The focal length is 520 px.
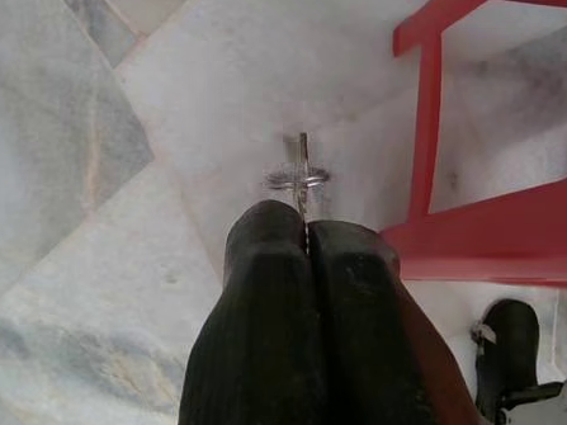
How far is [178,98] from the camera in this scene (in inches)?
25.32

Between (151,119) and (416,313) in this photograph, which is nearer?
(416,313)

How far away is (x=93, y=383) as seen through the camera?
2.068 feet

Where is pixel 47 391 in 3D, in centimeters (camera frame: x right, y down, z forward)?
(-29.2, 22.1, 62.8)

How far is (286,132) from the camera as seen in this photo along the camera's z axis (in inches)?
25.43

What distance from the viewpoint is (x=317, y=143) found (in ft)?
2.122

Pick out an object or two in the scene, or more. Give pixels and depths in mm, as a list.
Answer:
- keys (298, 173): 644 mm

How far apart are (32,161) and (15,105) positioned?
0.247 feet

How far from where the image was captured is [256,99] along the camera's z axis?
25.45 inches

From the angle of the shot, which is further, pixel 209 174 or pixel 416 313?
pixel 209 174

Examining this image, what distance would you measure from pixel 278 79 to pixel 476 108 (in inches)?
9.98

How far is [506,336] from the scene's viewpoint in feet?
2.037

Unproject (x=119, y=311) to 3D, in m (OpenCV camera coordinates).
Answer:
(-0.203, 0.122, 0.632)

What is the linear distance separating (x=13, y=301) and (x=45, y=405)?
13.4 centimetres

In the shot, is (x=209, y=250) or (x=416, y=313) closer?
(x=416, y=313)

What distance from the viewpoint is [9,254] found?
0.630m

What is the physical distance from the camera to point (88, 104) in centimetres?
63.9

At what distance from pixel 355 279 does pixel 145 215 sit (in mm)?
594
